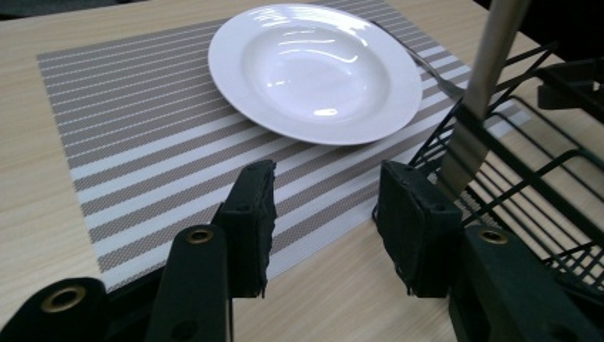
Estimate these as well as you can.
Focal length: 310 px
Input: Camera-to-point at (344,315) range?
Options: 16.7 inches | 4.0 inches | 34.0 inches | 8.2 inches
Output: 8.2 inches
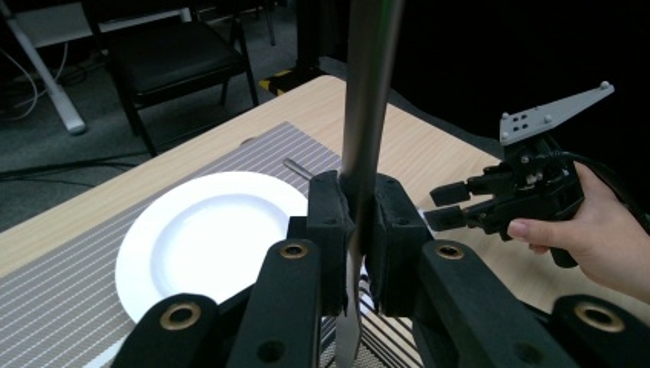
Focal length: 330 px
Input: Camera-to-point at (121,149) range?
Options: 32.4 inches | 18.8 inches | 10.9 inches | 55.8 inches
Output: 55.8 inches
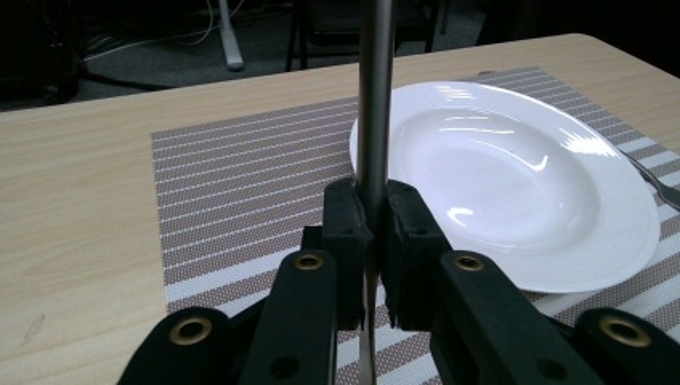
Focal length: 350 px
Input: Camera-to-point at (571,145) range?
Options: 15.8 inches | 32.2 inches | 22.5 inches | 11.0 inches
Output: 11.0 inches
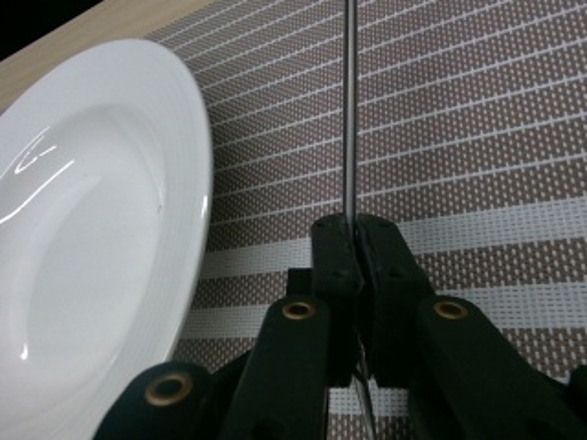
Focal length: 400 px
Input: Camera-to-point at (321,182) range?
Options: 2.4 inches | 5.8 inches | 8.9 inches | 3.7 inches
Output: 5.8 inches
